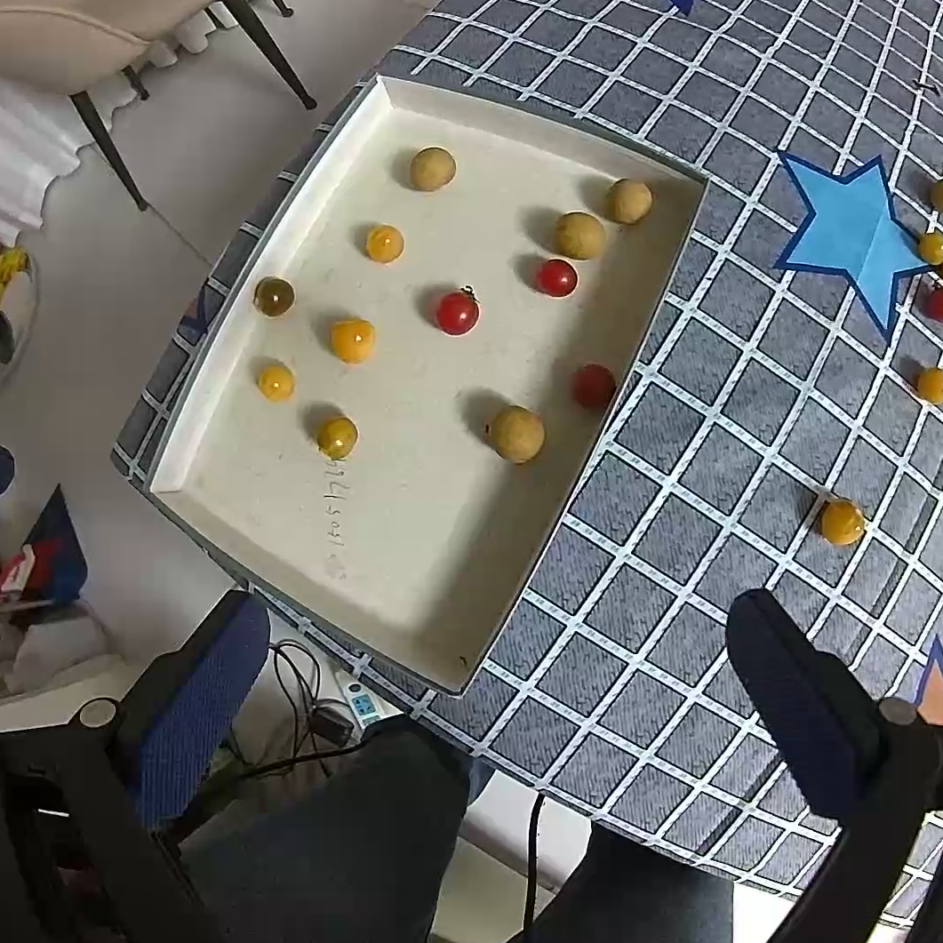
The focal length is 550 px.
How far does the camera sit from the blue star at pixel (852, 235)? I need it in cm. Roughly 26.8cm
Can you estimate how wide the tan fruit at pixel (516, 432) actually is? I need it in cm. Roughly 2.6cm
